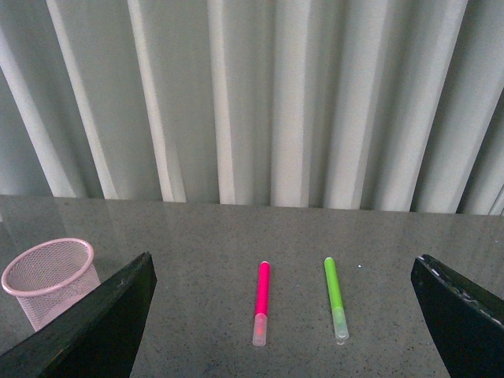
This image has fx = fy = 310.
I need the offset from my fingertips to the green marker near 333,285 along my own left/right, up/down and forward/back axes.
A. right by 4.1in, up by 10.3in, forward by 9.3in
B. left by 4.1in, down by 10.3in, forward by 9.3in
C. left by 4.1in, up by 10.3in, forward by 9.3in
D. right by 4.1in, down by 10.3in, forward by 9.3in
D.
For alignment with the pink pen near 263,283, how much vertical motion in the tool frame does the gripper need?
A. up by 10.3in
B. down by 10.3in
B.
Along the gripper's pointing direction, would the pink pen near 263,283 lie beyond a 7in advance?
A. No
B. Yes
B.
